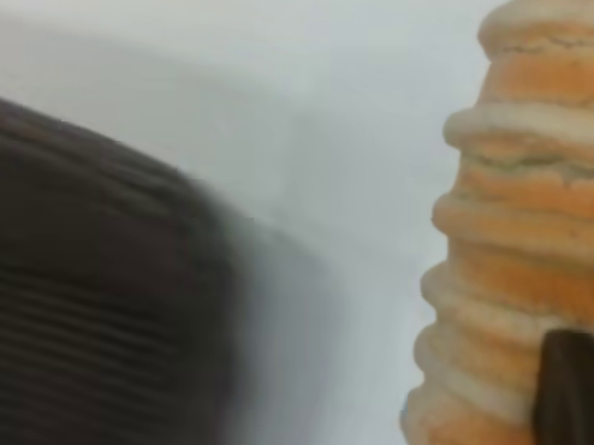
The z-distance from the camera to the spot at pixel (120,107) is 35 centimetres.
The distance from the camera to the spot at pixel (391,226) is 30 centimetres.
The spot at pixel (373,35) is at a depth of 32 centimetres.
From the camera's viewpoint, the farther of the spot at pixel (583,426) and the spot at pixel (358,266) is the spot at pixel (358,266).
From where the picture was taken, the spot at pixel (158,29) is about 35 centimetres away.
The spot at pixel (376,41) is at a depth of 32 centimetres.
